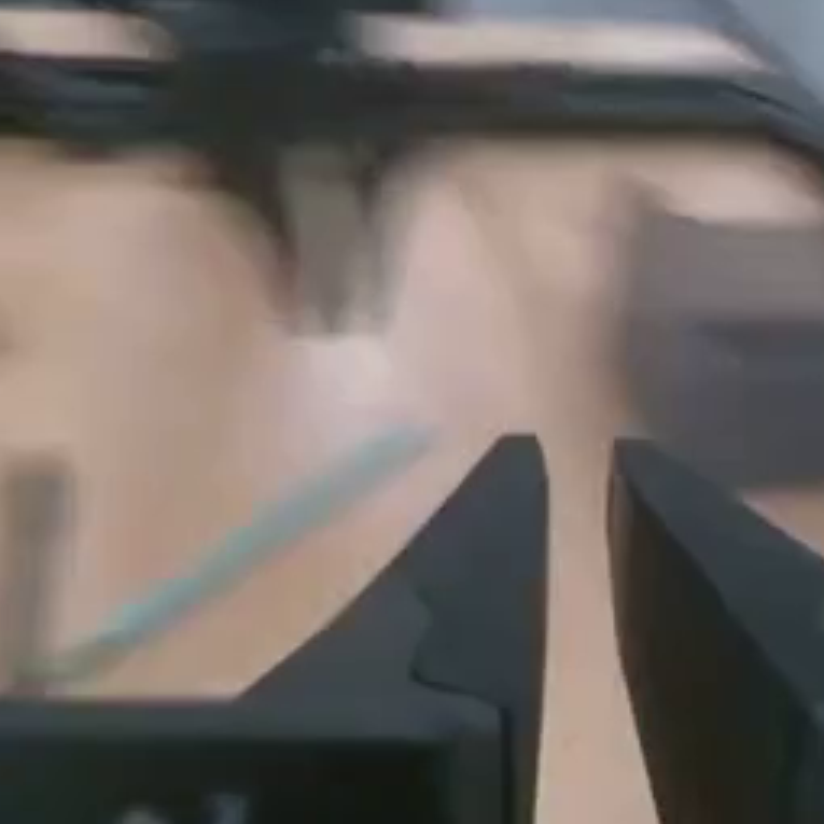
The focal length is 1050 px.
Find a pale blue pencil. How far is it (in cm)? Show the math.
Position in the image: (311, 505)
Edge pixels: (43, 683), (422, 430)
Span in the image = √((422 − 43)² + (683 − 430)²) = 456 px
True span ≈ 18.4 cm
Depth = focal length × true span / span in the image = 1050 × 18.4 / 456 = 42.4 cm
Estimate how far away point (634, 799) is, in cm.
34.3
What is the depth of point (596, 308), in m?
0.565
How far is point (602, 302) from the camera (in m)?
0.568
